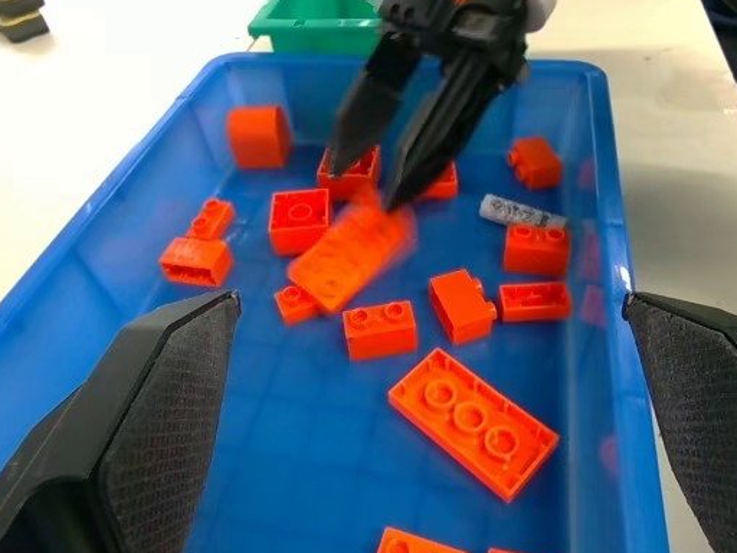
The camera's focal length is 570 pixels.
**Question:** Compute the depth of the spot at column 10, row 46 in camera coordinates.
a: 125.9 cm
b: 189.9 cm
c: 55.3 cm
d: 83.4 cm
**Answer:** c: 55.3 cm

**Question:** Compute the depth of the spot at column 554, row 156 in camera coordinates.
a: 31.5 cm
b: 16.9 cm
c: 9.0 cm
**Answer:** a: 31.5 cm

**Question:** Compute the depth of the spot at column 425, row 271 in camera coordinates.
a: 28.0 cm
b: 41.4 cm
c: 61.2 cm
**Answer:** a: 28.0 cm

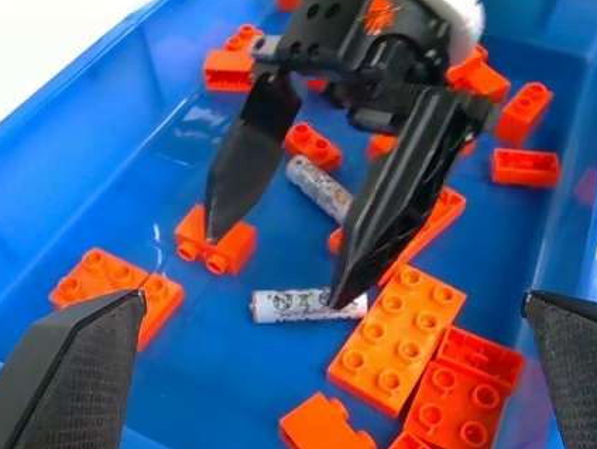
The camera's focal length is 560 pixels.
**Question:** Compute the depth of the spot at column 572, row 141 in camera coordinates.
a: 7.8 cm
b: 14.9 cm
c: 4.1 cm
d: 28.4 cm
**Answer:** d: 28.4 cm

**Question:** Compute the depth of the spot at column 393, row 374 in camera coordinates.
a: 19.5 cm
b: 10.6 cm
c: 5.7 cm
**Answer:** a: 19.5 cm

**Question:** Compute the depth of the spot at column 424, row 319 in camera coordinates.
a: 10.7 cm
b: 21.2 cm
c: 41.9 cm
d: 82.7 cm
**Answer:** b: 21.2 cm

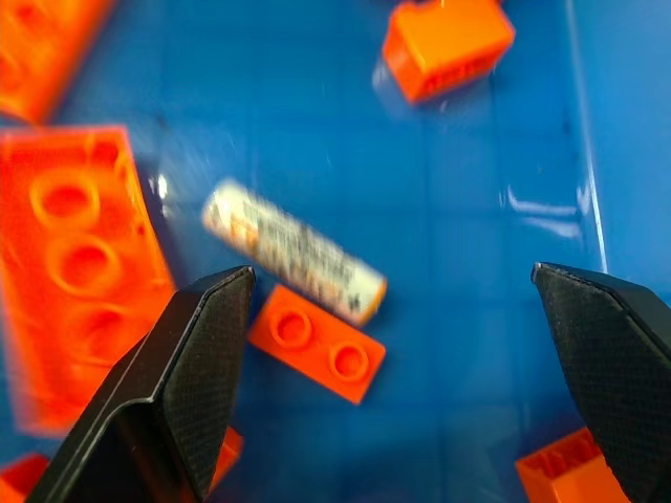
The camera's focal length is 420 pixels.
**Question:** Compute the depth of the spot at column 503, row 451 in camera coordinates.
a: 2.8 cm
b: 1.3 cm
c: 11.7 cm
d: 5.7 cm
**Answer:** c: 11.7 cm

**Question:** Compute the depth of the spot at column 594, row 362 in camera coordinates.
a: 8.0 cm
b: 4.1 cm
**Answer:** a: 8.0 cm

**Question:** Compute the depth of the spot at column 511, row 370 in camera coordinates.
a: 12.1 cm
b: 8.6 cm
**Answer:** a: 12.1 cm

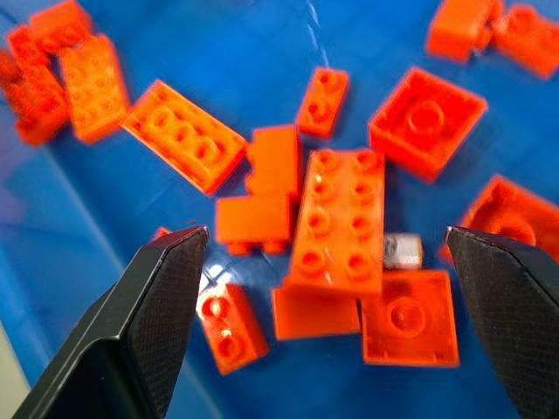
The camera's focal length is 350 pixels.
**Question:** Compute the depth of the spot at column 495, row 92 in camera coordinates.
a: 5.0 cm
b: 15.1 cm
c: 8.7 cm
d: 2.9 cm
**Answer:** b: 15.1 cm

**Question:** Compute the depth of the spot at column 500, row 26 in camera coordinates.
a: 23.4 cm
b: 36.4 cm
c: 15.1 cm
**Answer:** c: 15.1 cm

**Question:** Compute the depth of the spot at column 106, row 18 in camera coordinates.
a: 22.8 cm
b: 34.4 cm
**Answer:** a: 22.8 cm

